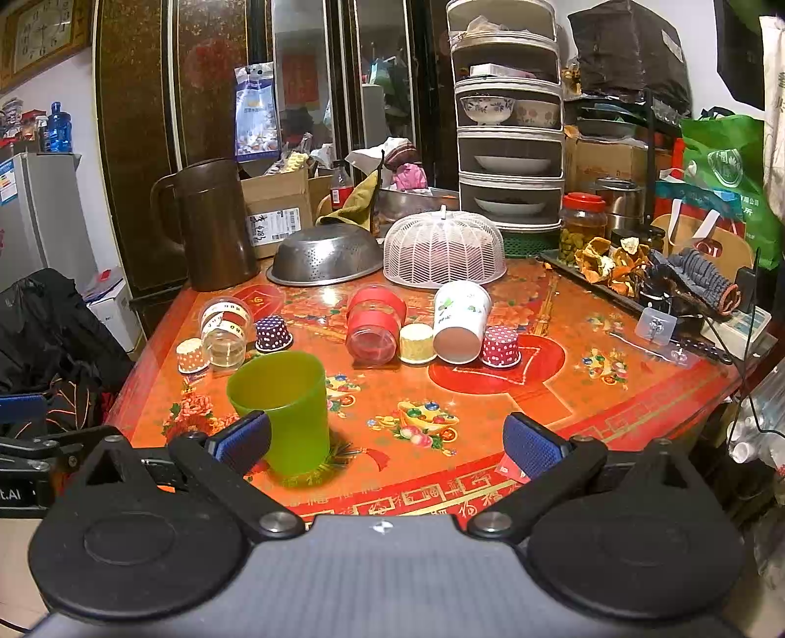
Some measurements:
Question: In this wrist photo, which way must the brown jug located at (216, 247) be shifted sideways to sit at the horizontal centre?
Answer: right

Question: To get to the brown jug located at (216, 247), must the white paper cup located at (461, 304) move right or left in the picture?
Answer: left

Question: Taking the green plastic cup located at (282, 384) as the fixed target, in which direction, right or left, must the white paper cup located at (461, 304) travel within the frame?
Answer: left

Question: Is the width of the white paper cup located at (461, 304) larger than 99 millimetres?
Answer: no

